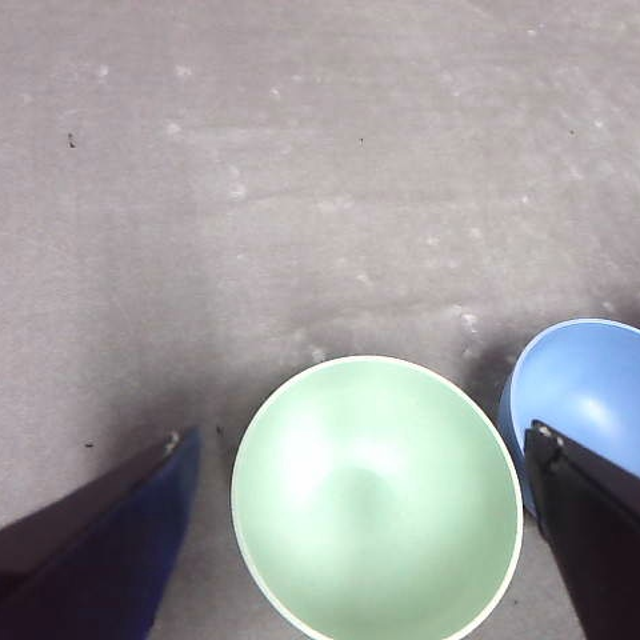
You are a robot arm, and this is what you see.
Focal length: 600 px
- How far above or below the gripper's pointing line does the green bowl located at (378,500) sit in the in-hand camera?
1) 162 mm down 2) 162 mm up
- 1
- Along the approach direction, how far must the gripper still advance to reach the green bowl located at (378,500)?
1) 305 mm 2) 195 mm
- 2
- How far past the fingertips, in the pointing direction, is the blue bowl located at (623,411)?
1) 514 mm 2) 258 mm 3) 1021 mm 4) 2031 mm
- 2
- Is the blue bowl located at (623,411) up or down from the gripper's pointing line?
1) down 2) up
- 1
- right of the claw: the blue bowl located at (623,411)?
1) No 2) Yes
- 2
